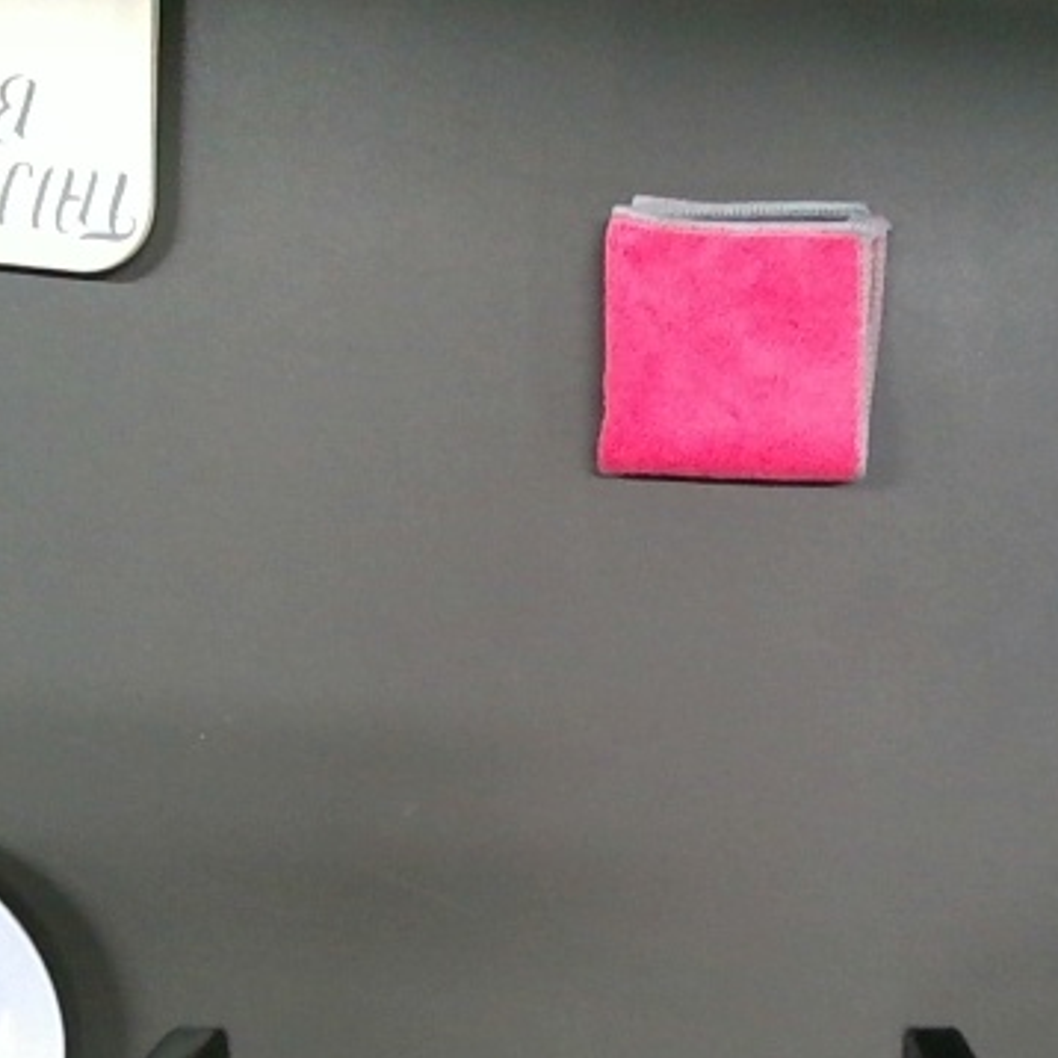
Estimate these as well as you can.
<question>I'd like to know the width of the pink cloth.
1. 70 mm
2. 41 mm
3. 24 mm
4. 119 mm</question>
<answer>4</answer>
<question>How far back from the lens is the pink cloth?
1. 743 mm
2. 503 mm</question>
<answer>2</answer>
